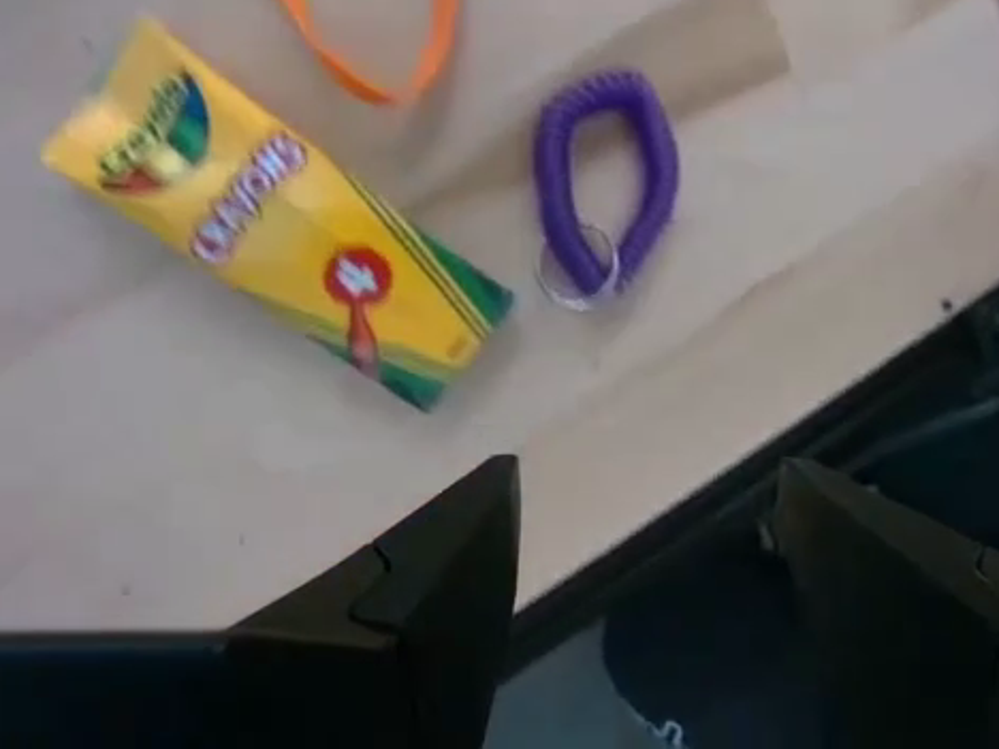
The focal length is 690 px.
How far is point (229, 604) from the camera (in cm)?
19.2
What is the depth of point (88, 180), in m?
0.136
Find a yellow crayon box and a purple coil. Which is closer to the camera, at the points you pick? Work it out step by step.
Yellow crayon box: at (167, 144), depth ≈ 13.8 cm
Purple coil: at (613, 90), depth ≈ 17.2 cm
Comparison: 13.8 < 17.2
Closer to the camera: yellow crayon box
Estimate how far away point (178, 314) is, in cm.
16.3
